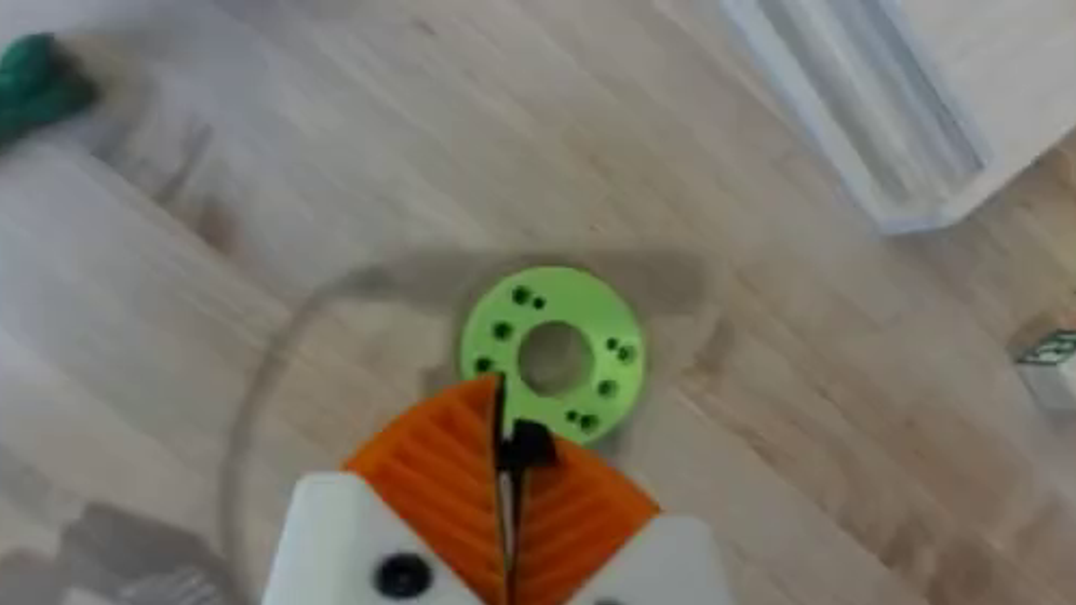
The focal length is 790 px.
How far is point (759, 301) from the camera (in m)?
0.409
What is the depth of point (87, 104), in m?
0.360
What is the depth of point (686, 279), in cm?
40.3
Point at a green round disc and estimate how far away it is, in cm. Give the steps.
Position in the image: (545, 294)
Edges: (462, 330), (643, 371)
Size in the image = √((643 - 462)² + (371 - 330)²) = 186 px
Real size ≈ 9.0 cm
Distance from the camera = focal length · real size / size in the image = 790 · 9.0 / 186 = 38.2 cm
